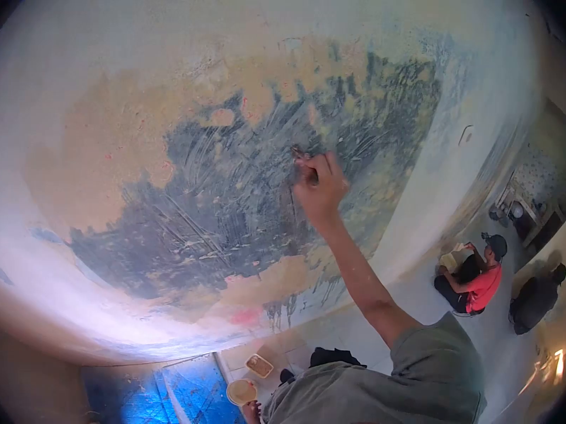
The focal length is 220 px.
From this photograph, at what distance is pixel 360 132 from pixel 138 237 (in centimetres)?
45.6

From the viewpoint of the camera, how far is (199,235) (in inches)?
15.89

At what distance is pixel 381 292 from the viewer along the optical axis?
14.72 inches

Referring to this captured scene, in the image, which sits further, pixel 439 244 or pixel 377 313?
pixel 439 244

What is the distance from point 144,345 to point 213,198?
104.0cm

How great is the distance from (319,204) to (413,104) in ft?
0.98

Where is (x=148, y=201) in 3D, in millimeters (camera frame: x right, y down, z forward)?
(-214, -18, 300)

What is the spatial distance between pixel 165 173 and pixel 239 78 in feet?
0.55

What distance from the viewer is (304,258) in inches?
24.65

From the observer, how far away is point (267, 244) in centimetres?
50.6

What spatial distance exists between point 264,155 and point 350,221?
13.20 inches

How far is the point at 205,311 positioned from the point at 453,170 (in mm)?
1063

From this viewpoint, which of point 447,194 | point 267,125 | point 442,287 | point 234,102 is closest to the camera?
point 234,102

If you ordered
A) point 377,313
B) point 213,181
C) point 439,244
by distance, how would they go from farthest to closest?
point 439,244 > point 377,313 > point 213,181

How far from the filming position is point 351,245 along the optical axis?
391 millimetres

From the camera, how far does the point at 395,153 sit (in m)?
0.44

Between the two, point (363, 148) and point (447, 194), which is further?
point (447, 194)

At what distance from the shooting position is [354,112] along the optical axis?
326 millimetres

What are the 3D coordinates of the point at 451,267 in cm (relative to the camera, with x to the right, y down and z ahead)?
(152.9, 48.6, 148.2)

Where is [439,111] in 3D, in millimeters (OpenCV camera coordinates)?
(385, -248, 389)

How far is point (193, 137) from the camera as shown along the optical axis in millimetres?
263

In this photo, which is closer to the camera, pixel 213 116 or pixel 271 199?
pixel 213 116

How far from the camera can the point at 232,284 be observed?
587 millimetres
